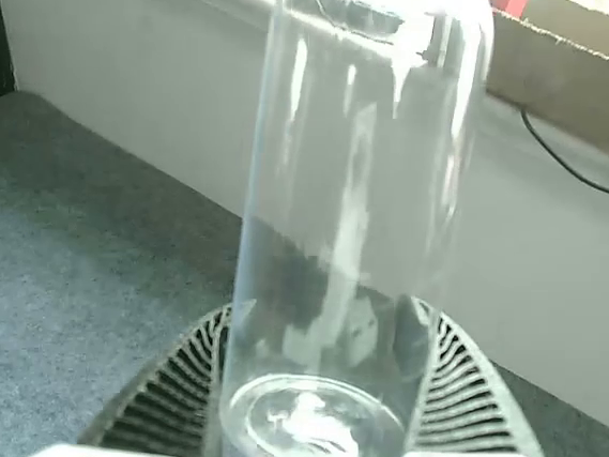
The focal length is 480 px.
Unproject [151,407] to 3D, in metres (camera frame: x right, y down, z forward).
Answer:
(-0.036, 0.042, 0.116)

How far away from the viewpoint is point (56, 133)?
26.66 inches

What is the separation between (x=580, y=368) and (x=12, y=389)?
1.662ft

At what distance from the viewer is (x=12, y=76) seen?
71.5 cm

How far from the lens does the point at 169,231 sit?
1.886ft

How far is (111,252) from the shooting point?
53.6 cm

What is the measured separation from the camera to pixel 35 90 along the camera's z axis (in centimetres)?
71.2

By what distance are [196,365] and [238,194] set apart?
0.470 metres

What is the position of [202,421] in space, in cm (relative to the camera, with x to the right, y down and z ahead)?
(-2.5, 4.7, 11.9)

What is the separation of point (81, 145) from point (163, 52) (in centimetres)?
20.6

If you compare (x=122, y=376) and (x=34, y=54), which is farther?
(x=34, y=54)

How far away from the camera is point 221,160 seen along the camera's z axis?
57.8 cm

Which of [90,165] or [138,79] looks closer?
[138,79]

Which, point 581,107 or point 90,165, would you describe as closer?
point 581,107

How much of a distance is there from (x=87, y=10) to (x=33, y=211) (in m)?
0.244

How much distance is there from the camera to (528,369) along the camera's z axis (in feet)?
1.607

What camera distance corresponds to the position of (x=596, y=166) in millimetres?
346

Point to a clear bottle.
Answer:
(362,201)
